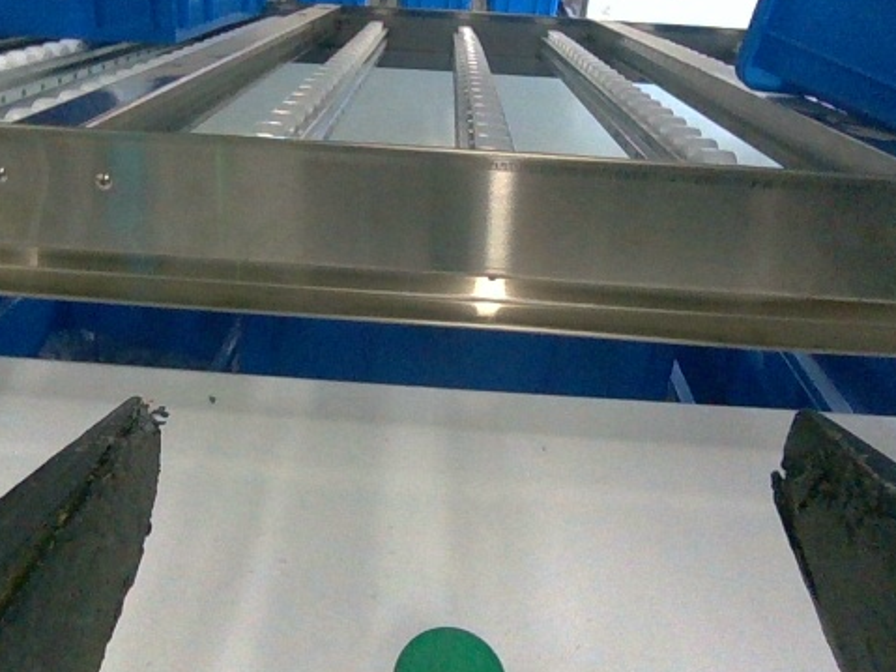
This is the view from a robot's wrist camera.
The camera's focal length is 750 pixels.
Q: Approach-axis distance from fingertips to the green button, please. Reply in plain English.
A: I'd say 70 millimeters.
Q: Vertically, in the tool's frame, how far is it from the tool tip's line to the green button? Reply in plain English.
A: 170 millimeters down relative to the gripper axis.
